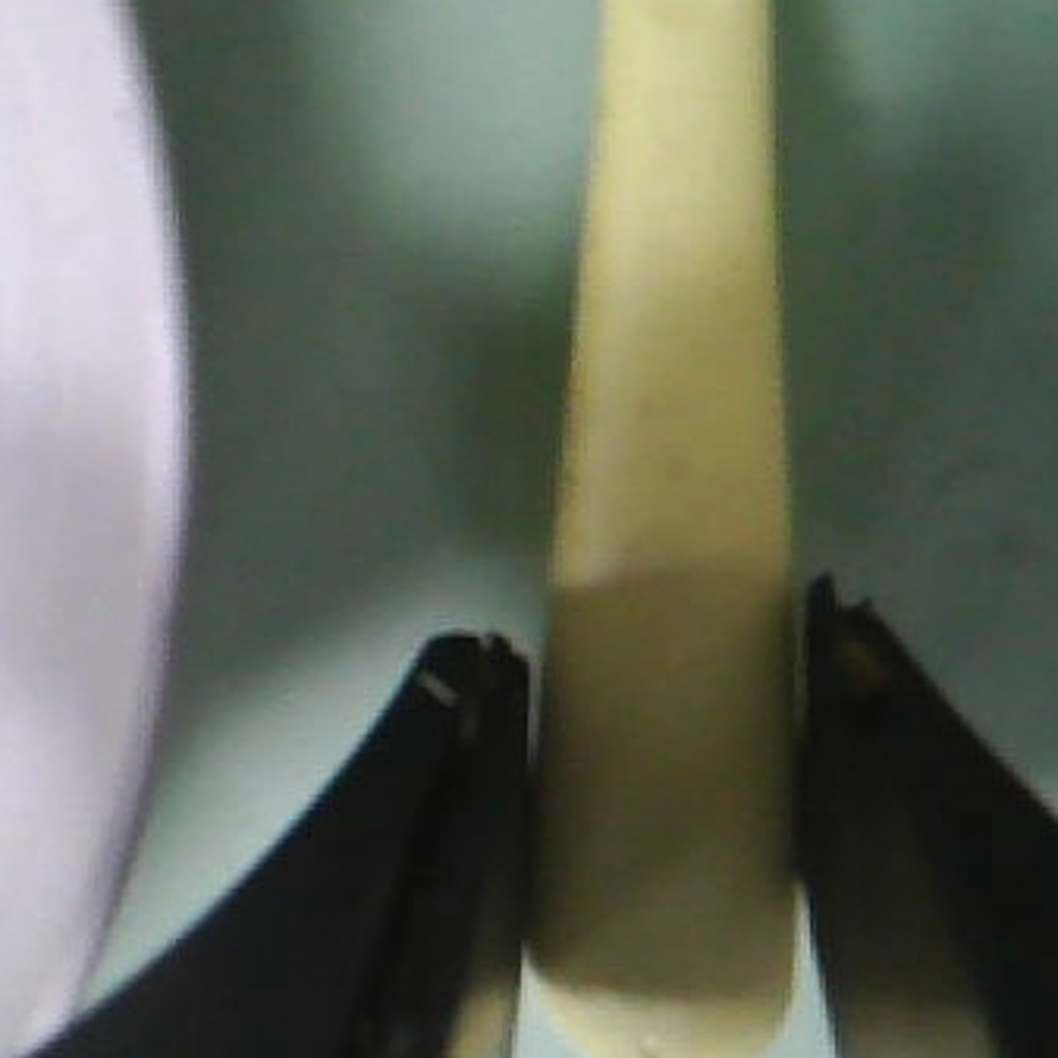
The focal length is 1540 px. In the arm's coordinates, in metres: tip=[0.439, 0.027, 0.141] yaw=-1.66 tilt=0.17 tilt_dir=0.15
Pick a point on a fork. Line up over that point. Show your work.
Fork: at (670, 425)
Going straight down, the gripper lands at: (670, 749)
Error right in the image ≈ 0.000 m
Error up in the image ≈ 0.025 m
Image right, in the arm's axes = (cos(yaw), sin(yaw)) = (cos(-1.66), sin(-1.66)) = (-0.089, -0.996)
Image up, in the arm's axes = (-sin(yaw), cos(yaw)) = (0.996, -0.089)
Move = error right * image right + error up * image up = 0.000 * (-0.089, -0.996) + 0.025 * (0.996, -0.089) = (0.025, -0.002) m
Goal = tip + move = (0.439, 0.027) + (0.025, -0.002) = (0.464, 0.025) m
Distance to move = sqrt(0.025^2 + (-0.002)^2) = 0.025 m
Lined up to begin with (within 0.02 m)? 0.025 >= 0.02, so no
